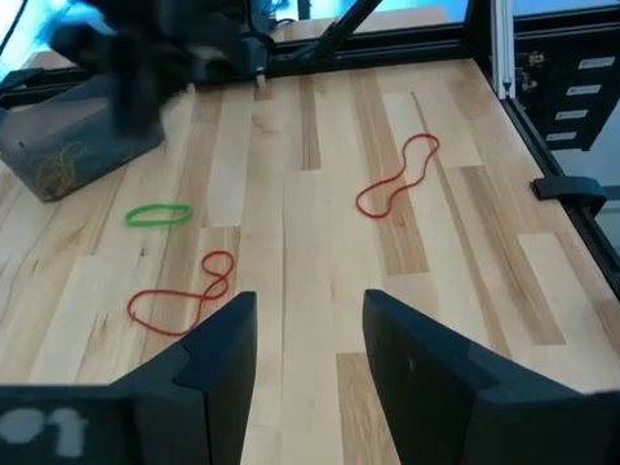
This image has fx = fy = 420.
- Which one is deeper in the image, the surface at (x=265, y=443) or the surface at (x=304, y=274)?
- The surface at (x=304, y=274).
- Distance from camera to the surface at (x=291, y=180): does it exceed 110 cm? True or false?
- False.
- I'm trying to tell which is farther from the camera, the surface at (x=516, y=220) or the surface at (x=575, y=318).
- The surface at (x=516, y=220).
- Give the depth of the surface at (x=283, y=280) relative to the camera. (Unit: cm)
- Approximately 39.2 cm.
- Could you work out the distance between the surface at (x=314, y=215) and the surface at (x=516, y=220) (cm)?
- Approximately 19.7 cm.
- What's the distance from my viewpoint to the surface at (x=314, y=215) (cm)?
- Approximately 44.4 cm.
